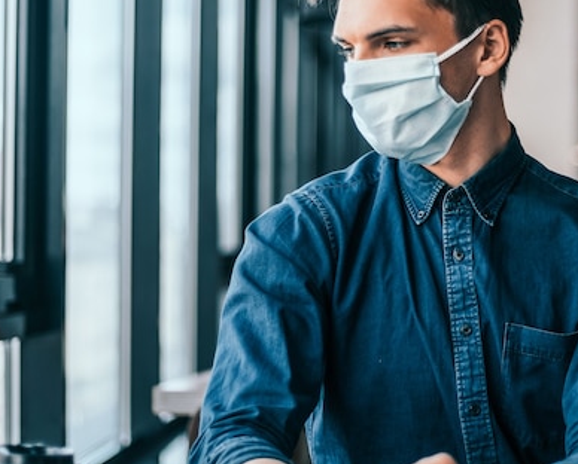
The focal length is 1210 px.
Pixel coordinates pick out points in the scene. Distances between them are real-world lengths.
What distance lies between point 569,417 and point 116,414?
7.36ft

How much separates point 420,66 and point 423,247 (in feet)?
0.85

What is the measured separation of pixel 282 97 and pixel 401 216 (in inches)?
216

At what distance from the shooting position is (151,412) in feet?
12.2

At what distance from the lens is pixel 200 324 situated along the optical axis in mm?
4534

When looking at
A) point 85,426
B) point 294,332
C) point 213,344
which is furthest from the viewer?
point 213,344

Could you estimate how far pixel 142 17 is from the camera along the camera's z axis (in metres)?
3.46

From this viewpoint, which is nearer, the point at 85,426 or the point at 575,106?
the point at 85,426

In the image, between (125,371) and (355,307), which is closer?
(355,307)

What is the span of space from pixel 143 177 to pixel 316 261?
6.70 ft

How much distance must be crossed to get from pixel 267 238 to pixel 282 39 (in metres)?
5.63

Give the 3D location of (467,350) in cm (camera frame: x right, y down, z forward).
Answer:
(22, 15, 152)

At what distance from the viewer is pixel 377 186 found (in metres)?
1.65

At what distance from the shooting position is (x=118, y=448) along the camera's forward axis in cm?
343

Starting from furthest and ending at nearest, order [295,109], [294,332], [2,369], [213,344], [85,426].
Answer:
1. [295,109]
2. [213,344]
3. [85,426]
4. [2,369]
5. [294,332]

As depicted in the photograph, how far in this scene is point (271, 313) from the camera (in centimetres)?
148

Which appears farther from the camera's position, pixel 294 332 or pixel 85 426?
pixel 85 426

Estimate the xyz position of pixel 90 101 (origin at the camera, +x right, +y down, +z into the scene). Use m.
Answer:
(-0.52, -0.34, 3.15)

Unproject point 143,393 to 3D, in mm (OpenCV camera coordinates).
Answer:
(-437, 487, 3625)

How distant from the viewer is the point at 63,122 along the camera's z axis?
2.63 metres

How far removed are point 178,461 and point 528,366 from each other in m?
2.25

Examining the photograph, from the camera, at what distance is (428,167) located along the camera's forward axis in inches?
65.8

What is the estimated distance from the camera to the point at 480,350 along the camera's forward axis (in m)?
1.52
